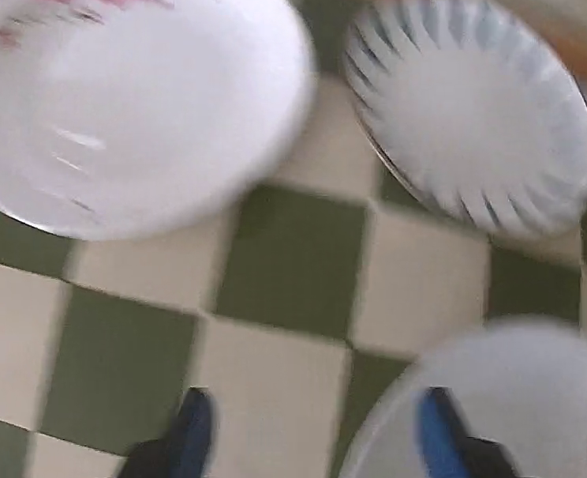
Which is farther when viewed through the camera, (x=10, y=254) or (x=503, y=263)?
(x=503, y=263)

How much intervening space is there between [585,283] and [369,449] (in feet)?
0.647

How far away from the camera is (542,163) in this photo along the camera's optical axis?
1.004 ft

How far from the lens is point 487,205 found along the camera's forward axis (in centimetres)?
28.8

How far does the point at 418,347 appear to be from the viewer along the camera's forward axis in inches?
10.24

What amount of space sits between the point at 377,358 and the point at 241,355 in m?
0.074

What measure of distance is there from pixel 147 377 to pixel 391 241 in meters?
0.155

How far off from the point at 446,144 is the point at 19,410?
0.300 metres

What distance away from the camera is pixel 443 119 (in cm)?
30.2

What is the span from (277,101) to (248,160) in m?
0.042

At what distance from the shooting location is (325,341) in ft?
0.835

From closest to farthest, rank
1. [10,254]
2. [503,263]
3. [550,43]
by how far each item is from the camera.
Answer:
[10,254] → [503,263] → [550,43]

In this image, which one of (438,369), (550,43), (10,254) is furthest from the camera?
(550,43)

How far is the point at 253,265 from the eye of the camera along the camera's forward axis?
0.856ft

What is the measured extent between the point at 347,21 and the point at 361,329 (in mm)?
209

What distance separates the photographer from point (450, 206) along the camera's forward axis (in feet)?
0.927

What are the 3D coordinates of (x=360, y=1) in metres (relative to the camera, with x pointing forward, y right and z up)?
(0.323, 0.048, 0.174)

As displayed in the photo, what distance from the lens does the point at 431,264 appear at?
27.5cm

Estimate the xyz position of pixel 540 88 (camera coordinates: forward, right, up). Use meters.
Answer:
(0.307, 0.176, 0.111)

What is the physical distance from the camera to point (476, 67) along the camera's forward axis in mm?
321

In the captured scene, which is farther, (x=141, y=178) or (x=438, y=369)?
(x=141, y=178)

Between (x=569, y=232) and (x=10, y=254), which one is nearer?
(x=10, y=254)

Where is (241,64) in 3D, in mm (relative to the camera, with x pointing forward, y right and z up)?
(293, -34, 111)
